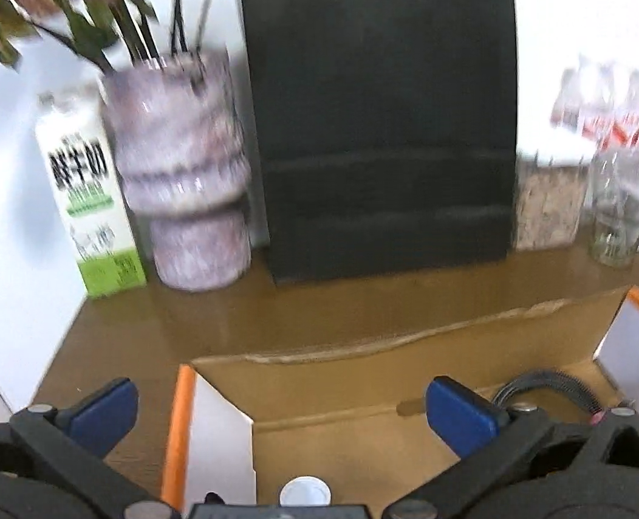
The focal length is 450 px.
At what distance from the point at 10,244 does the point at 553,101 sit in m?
0.77

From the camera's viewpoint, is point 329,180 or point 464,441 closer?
point 464,441

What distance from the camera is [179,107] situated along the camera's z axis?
36.9 centimetres

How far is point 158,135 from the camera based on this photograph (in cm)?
37.6

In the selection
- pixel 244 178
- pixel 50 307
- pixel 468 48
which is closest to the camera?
pixel 468 48

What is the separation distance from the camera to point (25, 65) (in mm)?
432

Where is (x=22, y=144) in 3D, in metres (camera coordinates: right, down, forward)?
(-0.378, -0.152, 0.481)

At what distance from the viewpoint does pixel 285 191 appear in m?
0.43

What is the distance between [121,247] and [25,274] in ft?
0.81

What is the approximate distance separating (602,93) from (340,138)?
0.37 metres

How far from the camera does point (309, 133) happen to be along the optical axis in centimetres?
40.8

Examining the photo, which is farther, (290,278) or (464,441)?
(290,278)

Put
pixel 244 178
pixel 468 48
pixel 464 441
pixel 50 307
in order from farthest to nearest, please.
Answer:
pixel 50 307, pixel 244 178, pixel 468 48, pixel 464 441

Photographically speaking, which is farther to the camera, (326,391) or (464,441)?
(326,391)

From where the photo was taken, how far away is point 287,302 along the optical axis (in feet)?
1.47

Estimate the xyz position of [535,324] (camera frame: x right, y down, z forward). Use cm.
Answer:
(15.5, 4.6, 29.7)

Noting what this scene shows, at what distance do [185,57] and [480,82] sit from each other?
26.7 cm

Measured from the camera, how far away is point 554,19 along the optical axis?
0.46 m

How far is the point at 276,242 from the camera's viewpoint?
17.78 inches

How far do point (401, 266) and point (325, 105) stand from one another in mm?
183

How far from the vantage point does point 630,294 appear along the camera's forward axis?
0.949 ft

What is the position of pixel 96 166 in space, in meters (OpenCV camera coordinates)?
(-0.225, -0.096, 0.416)

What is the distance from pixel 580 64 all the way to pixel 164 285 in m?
0.57
